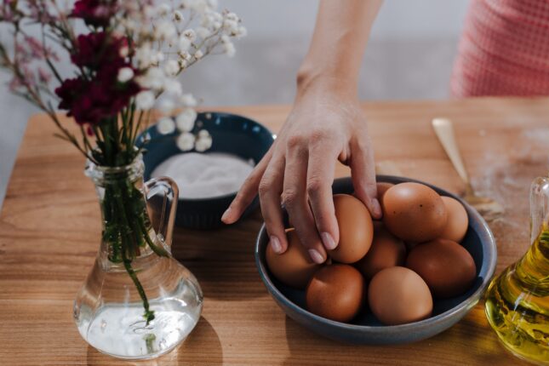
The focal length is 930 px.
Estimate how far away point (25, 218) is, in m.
0.89
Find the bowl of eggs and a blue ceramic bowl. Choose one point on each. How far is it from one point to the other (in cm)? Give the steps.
Bowl of eggs: at (386, 265), depth ≈ 74.9 cm
Blue ceramic bowl: at (367, 318), depth ≈ 74.4 cm
Difference across the image ≈ 4.4 cm
Depth difference = 74.9 - 74.4 = 0.5 cm
Straight-line distance = √(difference across the image² + depth difference²) = √(4.4² + 0.5²) = 4.4 cm
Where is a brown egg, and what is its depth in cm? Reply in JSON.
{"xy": [443, 267], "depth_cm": 73.7}
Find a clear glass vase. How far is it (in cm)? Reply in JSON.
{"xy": [136, 270], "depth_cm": 69.4}
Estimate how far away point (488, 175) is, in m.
0.95
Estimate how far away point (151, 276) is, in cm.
70.0
